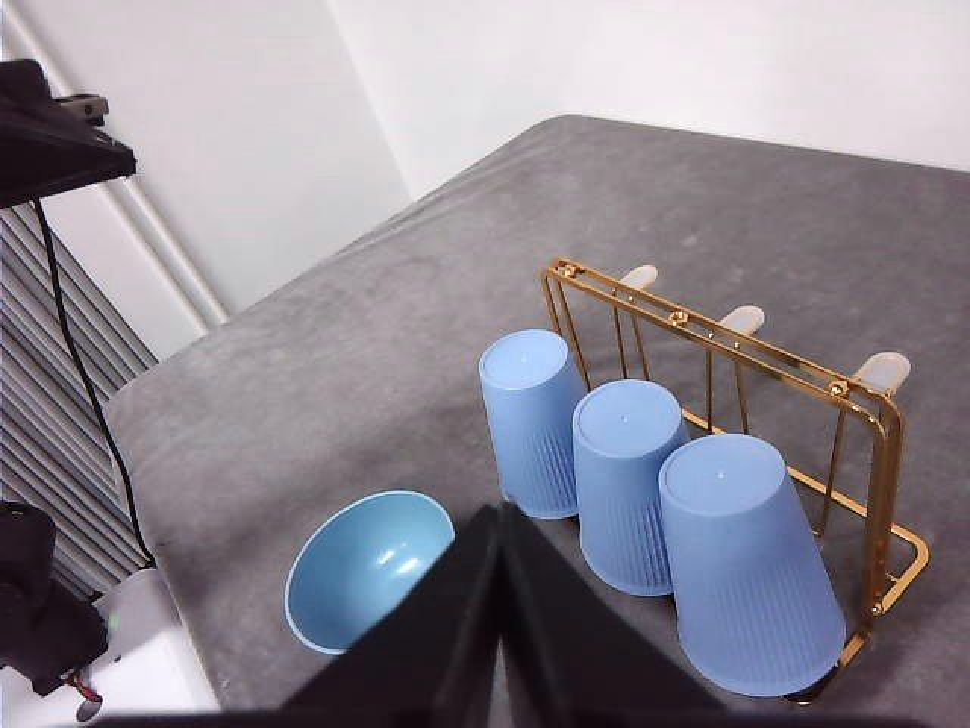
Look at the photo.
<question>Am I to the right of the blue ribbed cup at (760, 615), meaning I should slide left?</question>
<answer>No</answer>
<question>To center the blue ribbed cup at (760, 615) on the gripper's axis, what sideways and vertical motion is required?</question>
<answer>Right by 11.7 cm / down by 14.4 cm</answer>
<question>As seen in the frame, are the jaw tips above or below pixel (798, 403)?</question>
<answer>Below</answer>
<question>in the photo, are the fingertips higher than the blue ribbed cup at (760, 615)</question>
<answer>Yes</answer>
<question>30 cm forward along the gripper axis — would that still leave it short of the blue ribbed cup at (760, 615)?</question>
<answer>No</answer>
